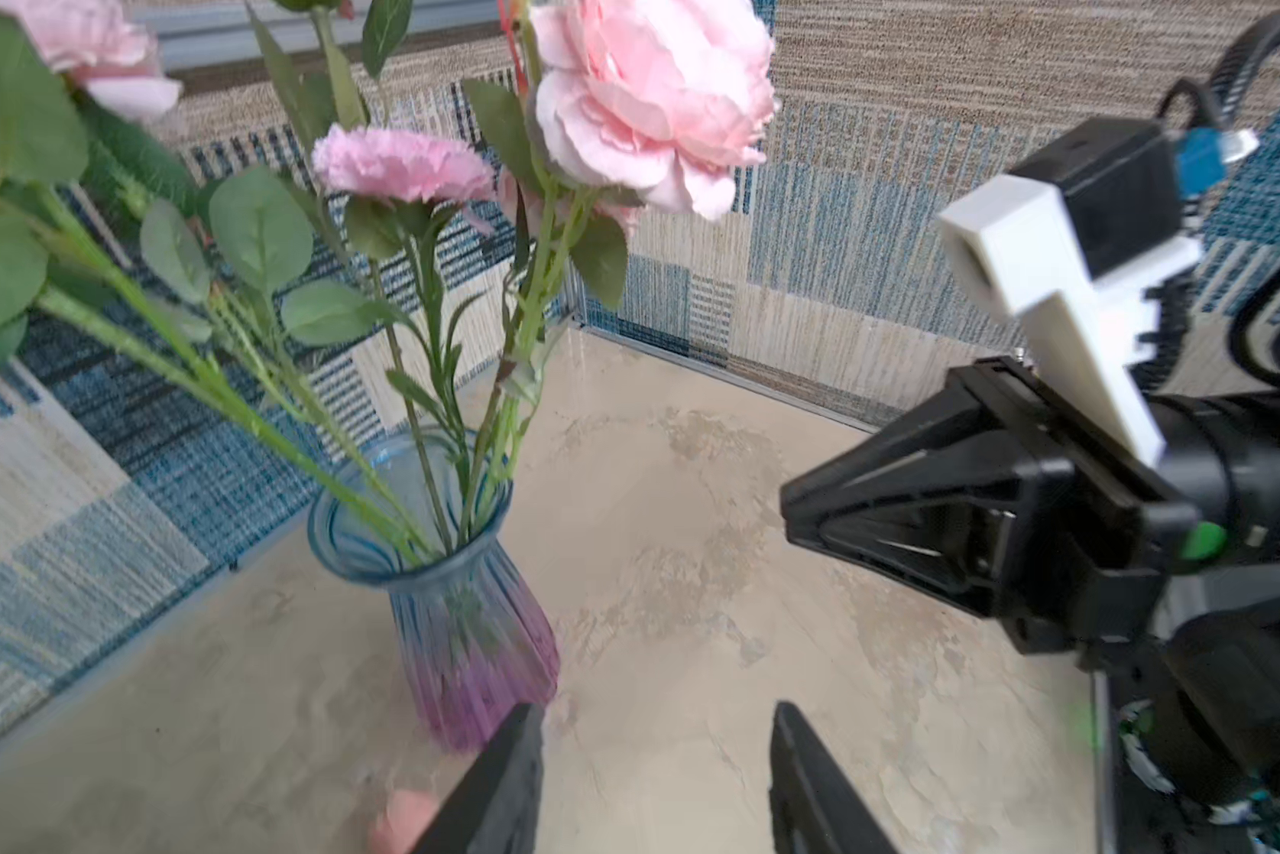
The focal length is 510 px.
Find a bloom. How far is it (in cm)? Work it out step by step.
Position in the image: (656, 97)
Edges: (536, 106), (776, 106)
Span in pixels = 776 - 536 = 240 px
Real span ≈ 6.9 cm
Distance from the camera = focal length × real span / span in pixels = 510 × 6.9 / 240 = 14.7 cm
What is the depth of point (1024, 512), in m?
0.156
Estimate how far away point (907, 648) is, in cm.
44.2
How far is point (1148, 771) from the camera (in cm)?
36.2
